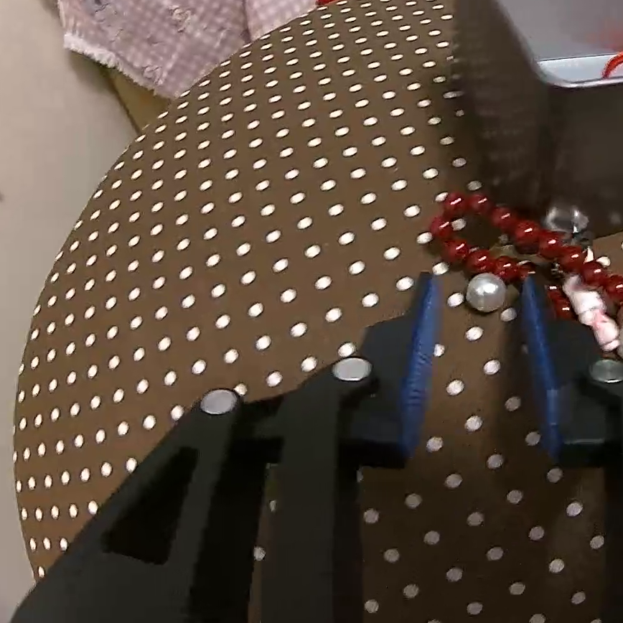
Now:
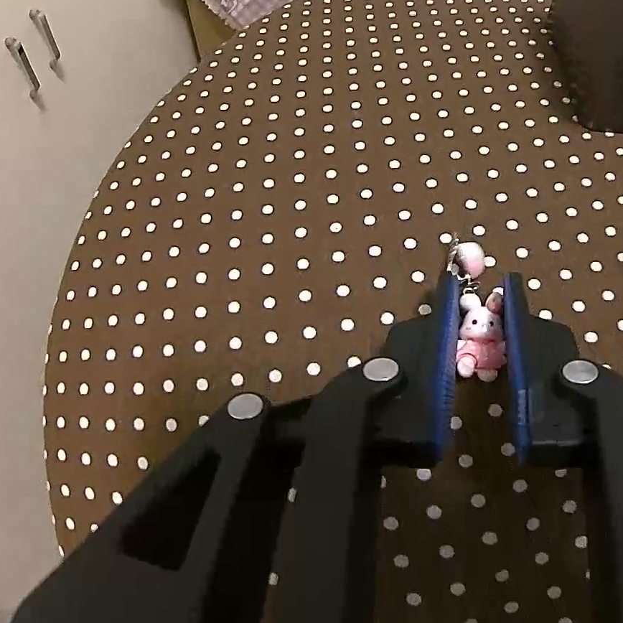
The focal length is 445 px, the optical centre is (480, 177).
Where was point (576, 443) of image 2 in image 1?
on the gripper
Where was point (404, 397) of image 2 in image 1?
on the gripper
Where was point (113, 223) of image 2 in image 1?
[32, 464]
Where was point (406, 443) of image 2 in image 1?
on the gripper
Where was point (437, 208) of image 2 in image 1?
hidden
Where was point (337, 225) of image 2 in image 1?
hidden
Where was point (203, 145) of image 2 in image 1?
[77, 364]
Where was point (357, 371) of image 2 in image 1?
on the gripper
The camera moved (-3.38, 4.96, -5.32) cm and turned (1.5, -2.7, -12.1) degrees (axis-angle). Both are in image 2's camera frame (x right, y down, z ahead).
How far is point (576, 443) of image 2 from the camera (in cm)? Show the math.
Same point in image 1: it moves with the camera, so can't triangulate
Depth ≈ 6.3 cm
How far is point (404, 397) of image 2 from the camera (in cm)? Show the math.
Same point in image 1: it moves with the camera, so can't triangulate
Depth ≈ 7.3 cm
